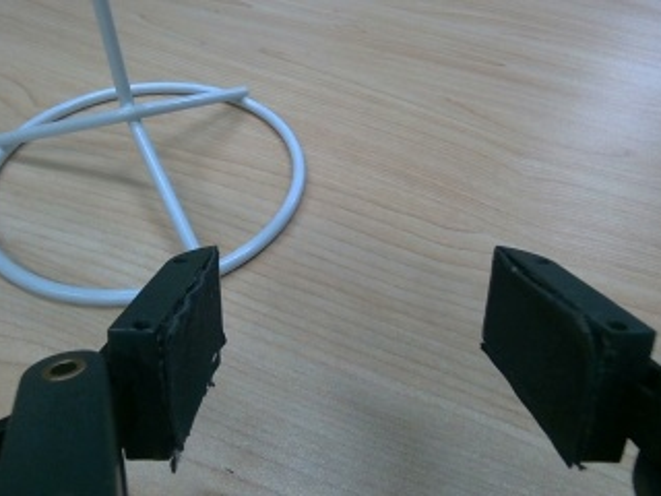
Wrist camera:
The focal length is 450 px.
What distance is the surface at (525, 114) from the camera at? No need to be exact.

10 in.

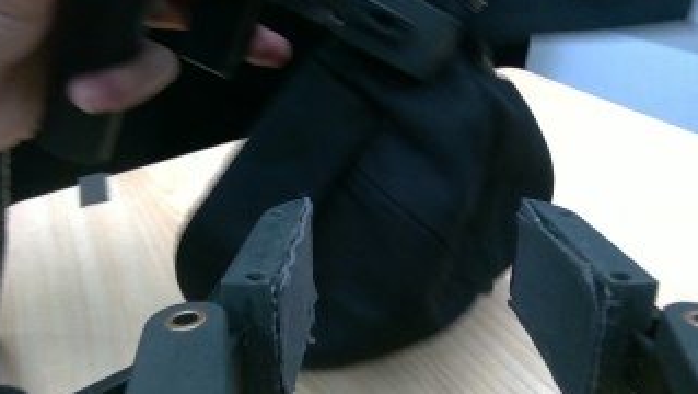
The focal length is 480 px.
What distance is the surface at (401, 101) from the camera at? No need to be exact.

7 in.

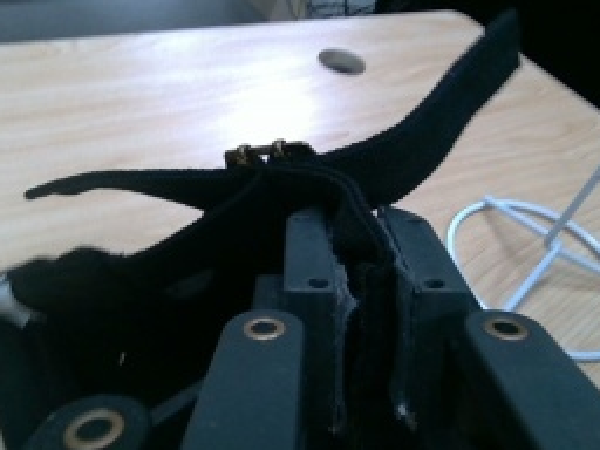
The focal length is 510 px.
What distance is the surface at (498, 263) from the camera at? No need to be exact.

14 in.

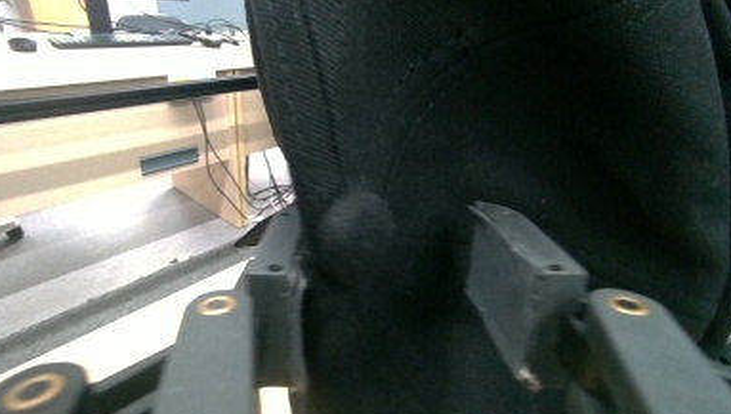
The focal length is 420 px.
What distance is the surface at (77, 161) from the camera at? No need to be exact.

49 in.

